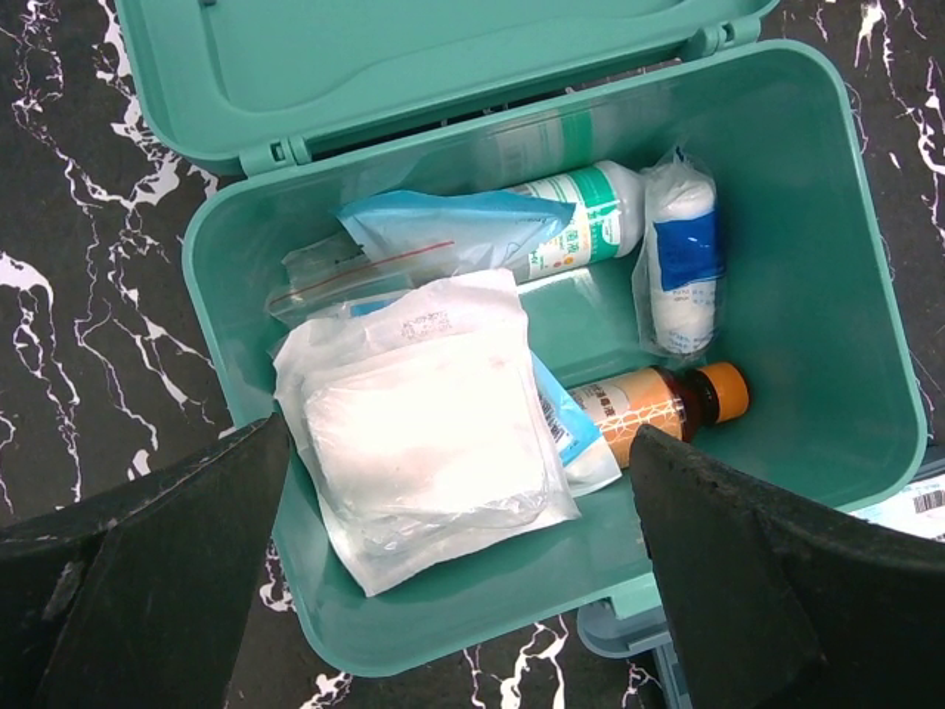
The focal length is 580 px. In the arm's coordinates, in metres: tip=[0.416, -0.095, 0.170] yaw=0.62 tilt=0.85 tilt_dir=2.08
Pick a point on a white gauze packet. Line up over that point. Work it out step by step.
White gauze packet: pixel (428, 429)
Where the gripper would land: (437, 407)
Gap right in the image ≈ -0.003 m
Gap up in the image ≈ -0.008 m
Image right, in the arm's axes = (cos(yaw), sin(yaw)) = (cos(0.62), sin(0.62)) = (0.814, 0.581)
Image up, in the arm's axes = (-sin(yaw), cos(yaw)) = (-0.581, 0.814)
Move = gap right * image right + gap up * image up = -0.003 * (0.814, 0.581) + (-0.008) * (-0.581, 0.814) = (0.002, -0.008) m
Target = tip + move = (0.416, -0.095) + (0.002, -0.008) = (0.418, -0.103) m
Distance to move = sqrt(0.002^2 + (-0.008)^2) = 0.008 m
Lined up to begin with (within 0.02 m)? 0.008 < 0.02, so yes
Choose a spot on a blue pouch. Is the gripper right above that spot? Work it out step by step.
Blue pouch: pixel (458, 229)
Where the gripper would land: (437, 407)
Gap right in the image ≈ 0.009 m
Gap up in the image ≈ 0.064 m
Image right, in the arm's axes = (cos(yaw), sin(yaw)) = (cos(0.62), sin(0.62)) = (0.814, 0.581)
Image up, in the arm's axes = (-sin(yaw), cos(yaw)) = (-0.581, 0.814)
Move = gap right * image right + gap up * image up = 0.009 * (0.814, 0.581) + 0.064 * (-0.581, 0.814) = (-0.030, 0.057) m
Target = tip + move = (0.416, -0.095) + (-0.030, 0.057) = (0.386, -0.038) m
Distance to move = sqrt((-0.030)^2 + 0.057^2) = 0.064 m
Lined up (within 0.02 m)? 0.064 >= 0.02, so no
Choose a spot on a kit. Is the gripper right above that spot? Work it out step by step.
Kit: pixel (827, 296)
Where the gripper would land: (437, 407)
Gap right in the image ≈ 0.145 m
Gap up in the image ≈ 0.040 m
Image right, in the arm's axes = (cos(yaw), sin(yaw)) = (cos(0.62), sin(0.62)) = (0.814, 0.581)
Image up, in the arm's axes = (-sin(yaw), cos(yaw)) = (-0.581, 0.814)
Move = gap right * image right + gap up * image up = 0.145 * (0.814, 0.581) + 0.040 * (-0.581, 0.814) = (0.095, 0.117) m
Target = tip + move = (0.416, -0.095) + (0.095, 0.117) = (0.511, 0.022) m
Distance to move = sqrt(0.095^2 + 0.117^2) = 0.151 m
Lined up (within 0.02 m)? 0.151 >= 0.02, so no
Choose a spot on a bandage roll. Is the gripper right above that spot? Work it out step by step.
Bandage roll: pixel (682, 259)
Where the gripper would land: (437, 407)
Gap right in the image ≈ 0.111 m
Gap up in the image ≈ 0.059 m
Image right, in the arm's axes = (cos(yaw), sin(yaw)) = (cos(0.62), sin(0.62)) = (0.814, 0.581)
Image up, in the arm's axes = (-sin(yaw), cos(yaw)) = (-0.581, 0.814)
Move = gap right * image right + gap up * image up = 0.111 * (0.814, 0.581) + 0.059 * (-0.581, 0.814) = (0.056, 0.113) m
Target = tip + move = (0.416, -0.095) + (0.056, 0.113) = (0.472, 0.018) m
Distance to move = sqrt(0.056^2 + 0.113^2) = 0.126 m
Lined up (within 0.02 m)? 0.126 >= 0.02, so no
